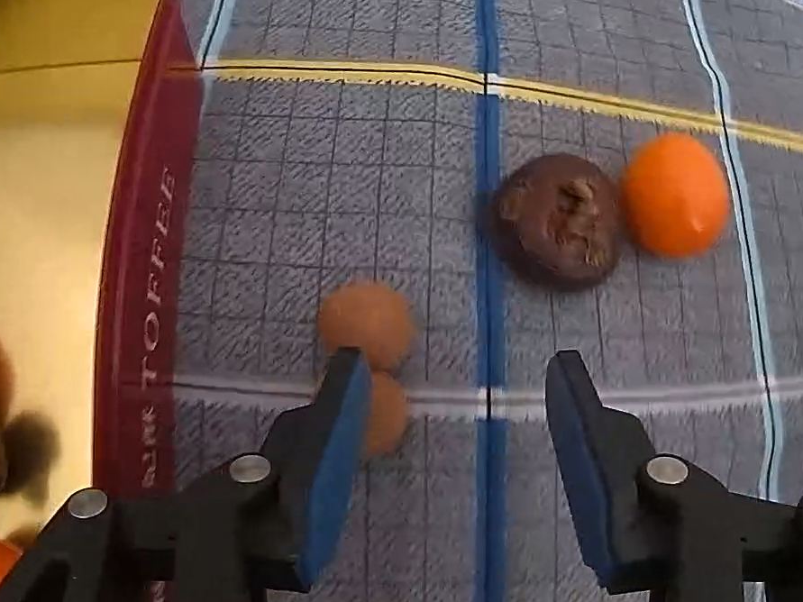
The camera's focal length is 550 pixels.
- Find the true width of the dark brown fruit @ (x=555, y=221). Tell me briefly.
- I'd put it at 1.6 in.
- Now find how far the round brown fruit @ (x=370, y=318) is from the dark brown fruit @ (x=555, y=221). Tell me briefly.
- It's about 2.3 in.
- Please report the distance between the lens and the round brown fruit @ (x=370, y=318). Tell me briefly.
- It's about 5.4 in away.
